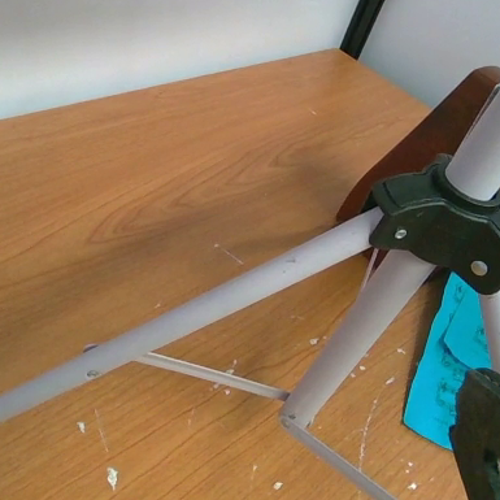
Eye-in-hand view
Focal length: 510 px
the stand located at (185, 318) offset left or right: 1.2cm to the left
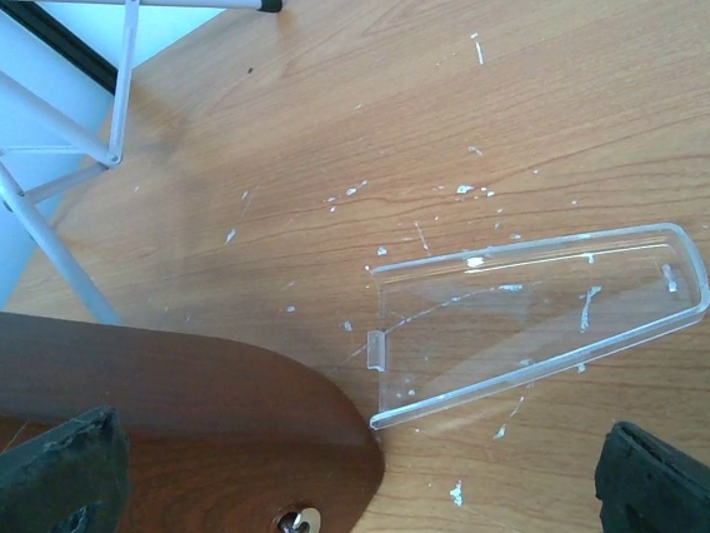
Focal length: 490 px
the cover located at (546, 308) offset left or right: 7.7cm to the right
